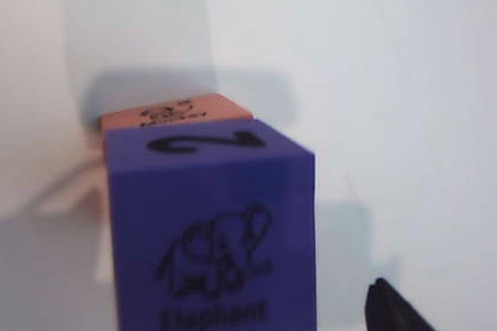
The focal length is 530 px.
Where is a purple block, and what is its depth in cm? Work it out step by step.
Location: (212, 240)
Edge pixels: (113, 248), (315, 233)
Size in the image = sqrt((315 - 113)**2 + (248 - 233)**2) = 203 px
Actual size ~ 4.8 cm
Depth = focal length * actual size / size in the image = 530 * 4.8 / 203 = 12.5 cm
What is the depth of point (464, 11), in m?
0.240
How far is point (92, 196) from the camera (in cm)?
21.7
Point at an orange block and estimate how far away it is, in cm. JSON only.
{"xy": [175, 114], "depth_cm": 18.8}
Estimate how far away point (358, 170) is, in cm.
24.2
